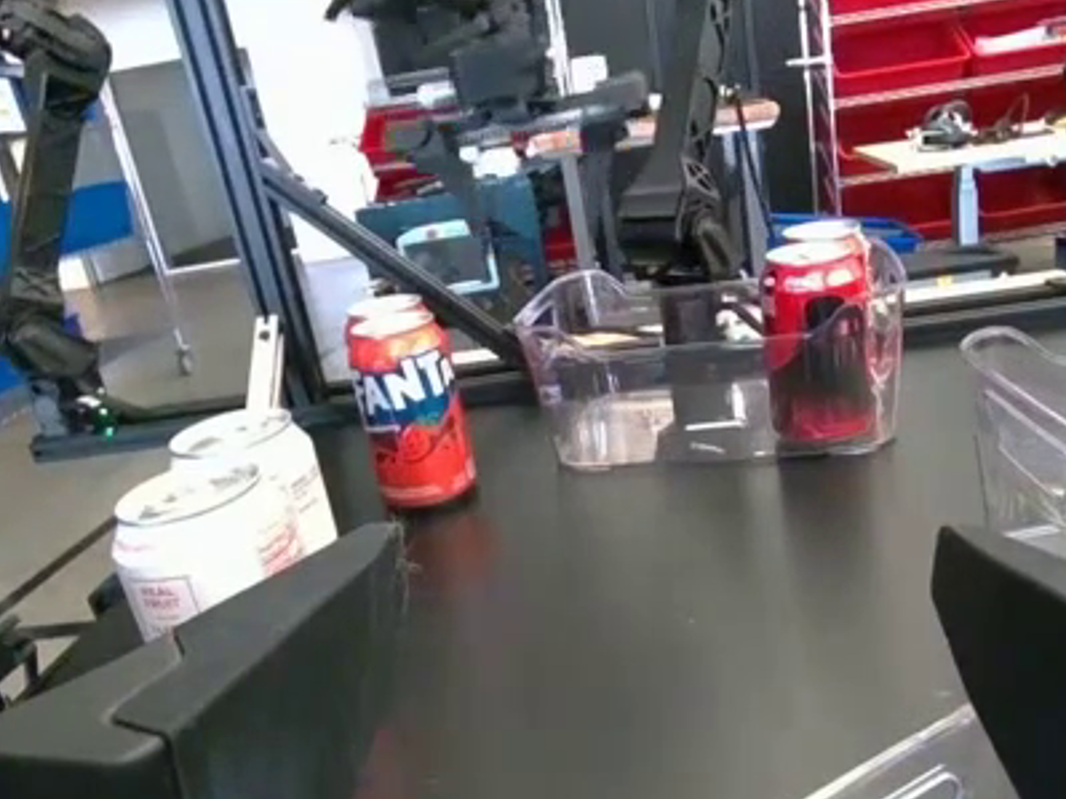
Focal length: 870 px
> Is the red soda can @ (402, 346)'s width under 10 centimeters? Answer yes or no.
Yes.
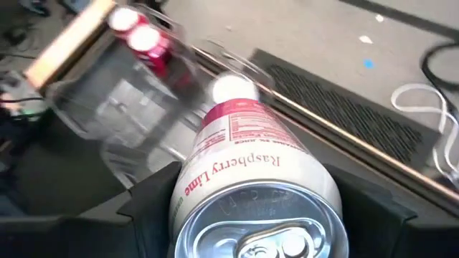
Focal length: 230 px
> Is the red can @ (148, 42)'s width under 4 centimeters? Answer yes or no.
No.
